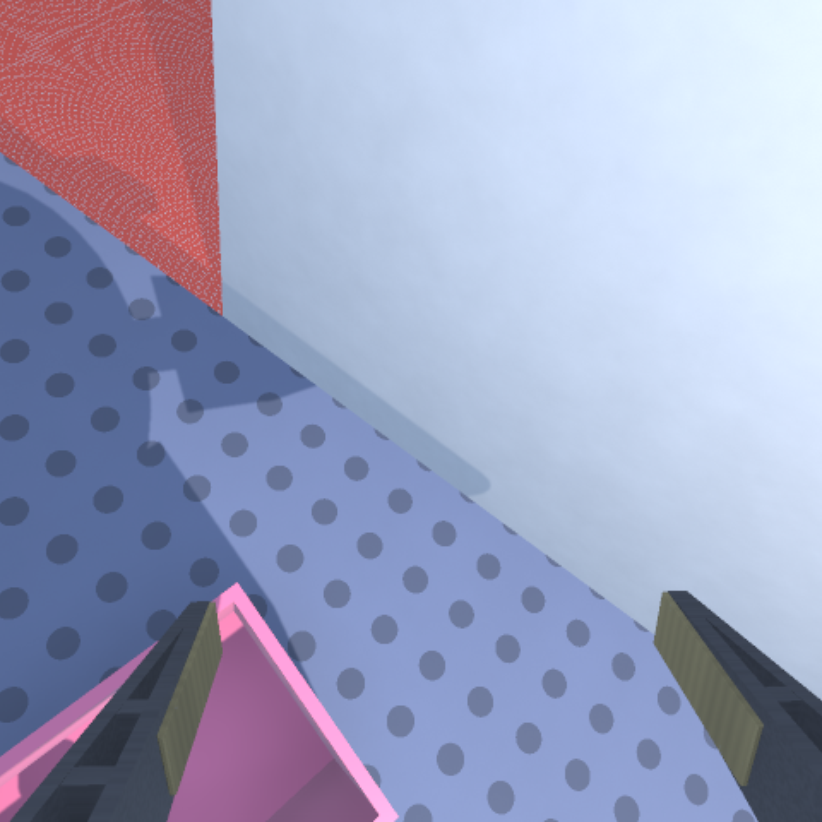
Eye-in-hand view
* **in-plane offset from the gripper axis to the bin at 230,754:** Left: 62 mm, then down: 102 mm
* **offset from gripper axis to the point at 702,786:** Right: 119 mm, then down: 144 mm
* **fingertip proximity the point at 268,470 or the point at 120,384:** The point at 268,470
